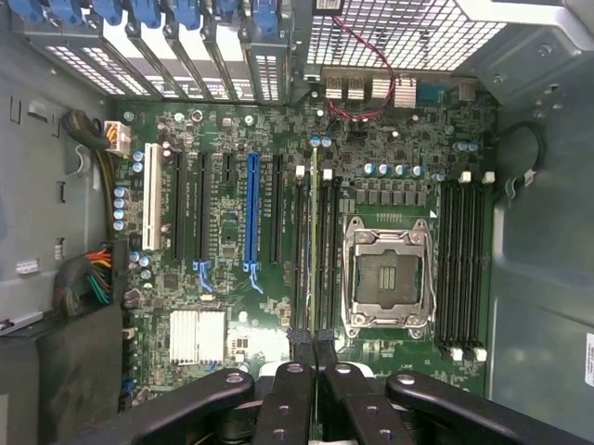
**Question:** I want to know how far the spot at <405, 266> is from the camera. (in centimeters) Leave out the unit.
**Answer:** 31.4

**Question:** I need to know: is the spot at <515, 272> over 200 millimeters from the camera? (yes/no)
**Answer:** Yes.

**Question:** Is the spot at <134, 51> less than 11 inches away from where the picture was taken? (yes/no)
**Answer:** Yes.

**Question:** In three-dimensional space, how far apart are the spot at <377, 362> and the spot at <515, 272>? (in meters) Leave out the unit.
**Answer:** 0.137

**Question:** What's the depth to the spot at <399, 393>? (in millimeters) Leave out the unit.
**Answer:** 96

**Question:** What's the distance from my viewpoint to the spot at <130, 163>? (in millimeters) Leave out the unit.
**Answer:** 306

